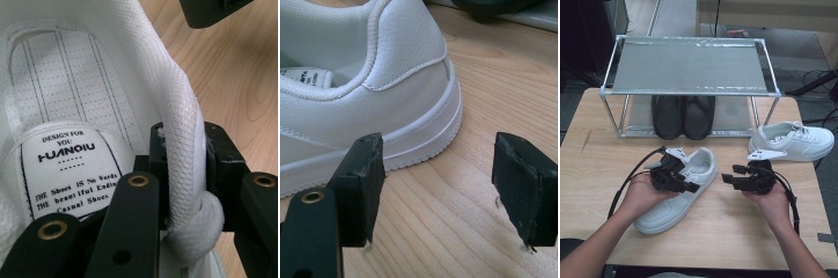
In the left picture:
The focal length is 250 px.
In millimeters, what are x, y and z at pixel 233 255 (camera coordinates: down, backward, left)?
(76, -159, -62)

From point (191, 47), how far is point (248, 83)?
2.33 inches

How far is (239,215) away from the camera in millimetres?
73

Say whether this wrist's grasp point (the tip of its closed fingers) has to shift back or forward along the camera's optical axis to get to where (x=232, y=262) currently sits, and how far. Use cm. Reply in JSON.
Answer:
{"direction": "forward", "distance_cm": 4.7}

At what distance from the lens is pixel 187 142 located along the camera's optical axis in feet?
0.249

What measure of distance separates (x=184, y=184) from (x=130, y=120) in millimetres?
79

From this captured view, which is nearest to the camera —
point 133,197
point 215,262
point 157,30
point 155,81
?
point 133,197

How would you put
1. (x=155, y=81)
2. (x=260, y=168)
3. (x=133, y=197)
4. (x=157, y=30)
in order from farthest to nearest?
(x=157, y=30) > (x=260, y=168) > (x=155, y=81) > (x=133, y=197)

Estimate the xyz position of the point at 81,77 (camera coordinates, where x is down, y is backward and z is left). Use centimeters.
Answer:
(-3.7, -15.4, 3.4)

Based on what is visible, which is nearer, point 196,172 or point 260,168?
point 196,172

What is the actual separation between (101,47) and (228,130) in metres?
0.111

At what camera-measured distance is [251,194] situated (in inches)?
2.55

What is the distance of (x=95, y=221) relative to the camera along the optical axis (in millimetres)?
67

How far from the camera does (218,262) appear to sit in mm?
148

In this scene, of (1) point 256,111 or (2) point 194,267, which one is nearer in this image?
(2) point 194,267

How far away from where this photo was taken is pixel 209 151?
0.083m

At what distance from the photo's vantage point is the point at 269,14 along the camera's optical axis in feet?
0.841

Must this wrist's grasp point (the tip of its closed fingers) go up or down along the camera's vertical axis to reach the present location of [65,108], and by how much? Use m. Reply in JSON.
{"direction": "up", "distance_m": 0.019}

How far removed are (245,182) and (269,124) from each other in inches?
6.28

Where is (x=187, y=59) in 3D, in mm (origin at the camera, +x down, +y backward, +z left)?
(-66, -205, -40)

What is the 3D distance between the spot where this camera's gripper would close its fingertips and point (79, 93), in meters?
0.072

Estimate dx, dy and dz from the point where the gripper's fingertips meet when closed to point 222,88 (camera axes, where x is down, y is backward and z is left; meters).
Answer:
(-0.044, -0.095, -0.051)

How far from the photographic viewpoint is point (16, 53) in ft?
0.492

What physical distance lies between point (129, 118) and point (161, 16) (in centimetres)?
11.8

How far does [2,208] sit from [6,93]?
81mm

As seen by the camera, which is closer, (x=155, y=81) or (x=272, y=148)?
(x=155, y=81)

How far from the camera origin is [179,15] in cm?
22.0
